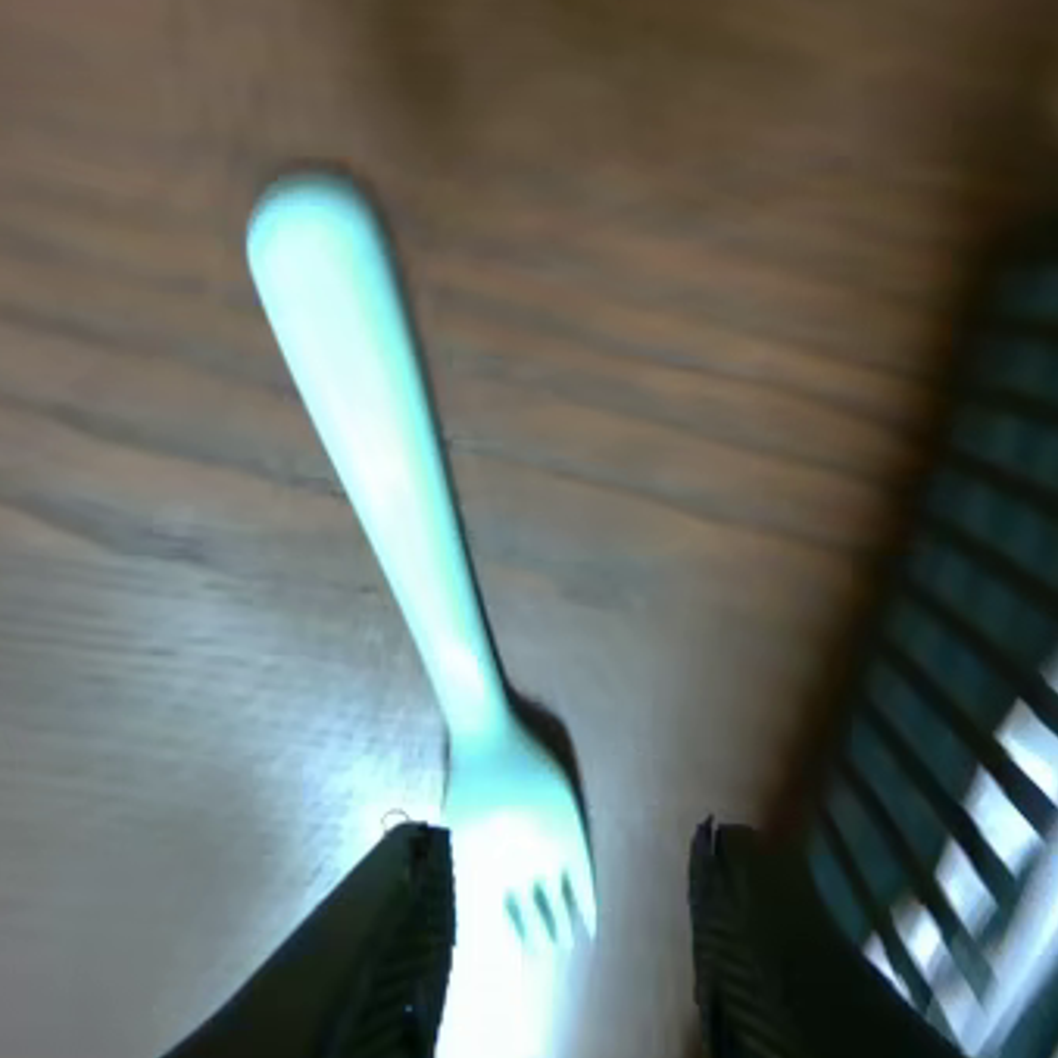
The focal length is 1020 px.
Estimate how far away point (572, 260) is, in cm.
18.1
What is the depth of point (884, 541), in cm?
20.4
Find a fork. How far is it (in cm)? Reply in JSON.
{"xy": [319, 257], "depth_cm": 17.4}
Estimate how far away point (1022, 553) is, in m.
0.171
